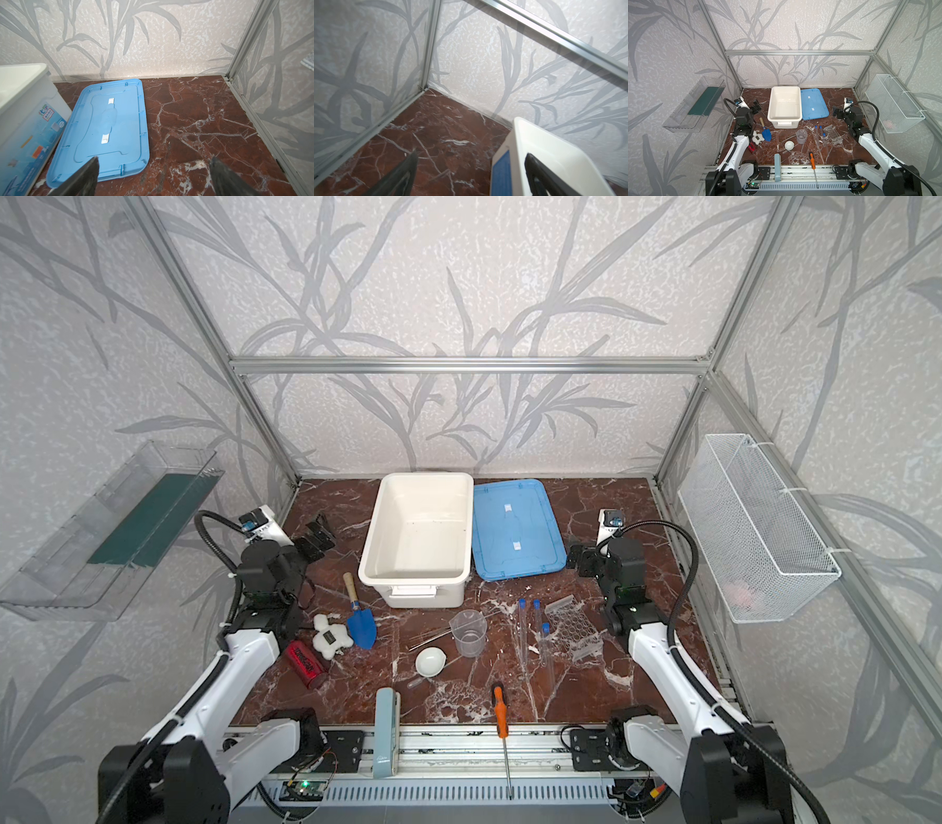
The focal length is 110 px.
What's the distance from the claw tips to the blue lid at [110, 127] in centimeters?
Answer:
Around 28.1 centimeters.
